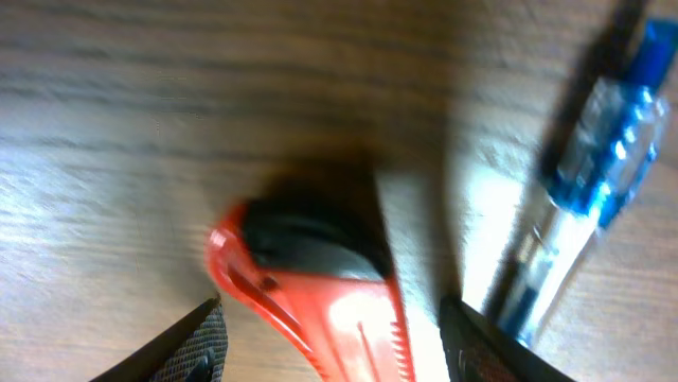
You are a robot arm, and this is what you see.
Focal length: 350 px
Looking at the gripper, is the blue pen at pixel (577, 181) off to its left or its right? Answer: My answer: right.
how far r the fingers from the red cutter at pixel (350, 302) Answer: Close to 0.7 inches.
